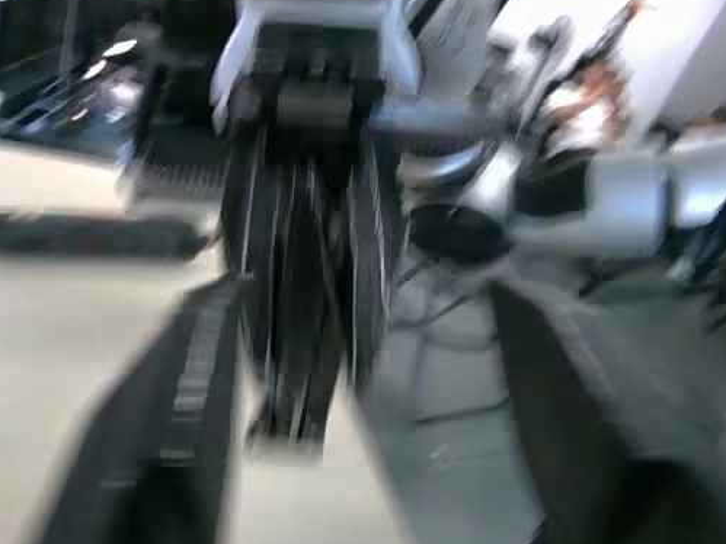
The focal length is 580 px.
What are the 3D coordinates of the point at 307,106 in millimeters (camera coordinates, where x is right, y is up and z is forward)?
(-13, 37, 127)

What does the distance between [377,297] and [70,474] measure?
66 mm

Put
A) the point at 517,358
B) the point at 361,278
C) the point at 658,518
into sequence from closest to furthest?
the point at 658,518 < the point at 517,358 < the point at 361,278

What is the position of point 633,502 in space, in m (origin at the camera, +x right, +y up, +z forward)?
(0.029, -0.025, 0.064)

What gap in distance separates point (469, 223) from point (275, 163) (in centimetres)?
21.4

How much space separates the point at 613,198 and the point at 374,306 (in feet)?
0.855

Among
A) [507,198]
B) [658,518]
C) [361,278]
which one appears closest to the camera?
[658,518]

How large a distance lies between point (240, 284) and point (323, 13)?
95mm

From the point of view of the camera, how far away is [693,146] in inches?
12.46

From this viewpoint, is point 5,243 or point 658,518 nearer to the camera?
point 658,518

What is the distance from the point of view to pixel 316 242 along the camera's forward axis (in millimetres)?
120

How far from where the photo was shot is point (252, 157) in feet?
0.421

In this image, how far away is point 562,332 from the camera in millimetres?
77

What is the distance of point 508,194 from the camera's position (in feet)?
1.153

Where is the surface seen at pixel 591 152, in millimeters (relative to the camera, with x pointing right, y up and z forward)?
(131, 69, 338)

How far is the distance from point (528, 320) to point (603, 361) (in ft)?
0.051

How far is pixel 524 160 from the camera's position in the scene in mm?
352

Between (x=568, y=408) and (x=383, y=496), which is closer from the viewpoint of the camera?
(x=568, y=408)

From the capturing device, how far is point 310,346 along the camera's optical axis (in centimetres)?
11.8

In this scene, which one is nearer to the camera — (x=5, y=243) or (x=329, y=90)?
(x=329, y=90)

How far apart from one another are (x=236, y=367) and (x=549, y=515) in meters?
0.045

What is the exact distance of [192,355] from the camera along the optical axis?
71 mm

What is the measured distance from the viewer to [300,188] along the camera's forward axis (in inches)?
4.92
